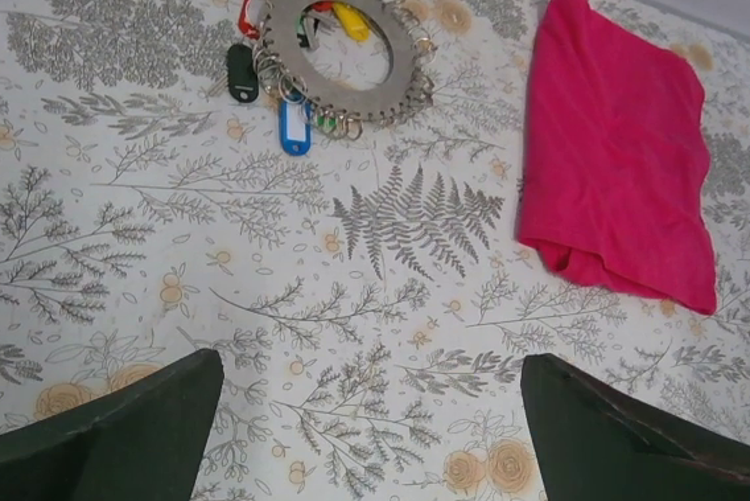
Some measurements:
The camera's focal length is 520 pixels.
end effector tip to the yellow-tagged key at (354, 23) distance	38.6 cm
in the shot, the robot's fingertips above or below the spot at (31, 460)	above
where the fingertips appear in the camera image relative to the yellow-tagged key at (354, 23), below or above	below
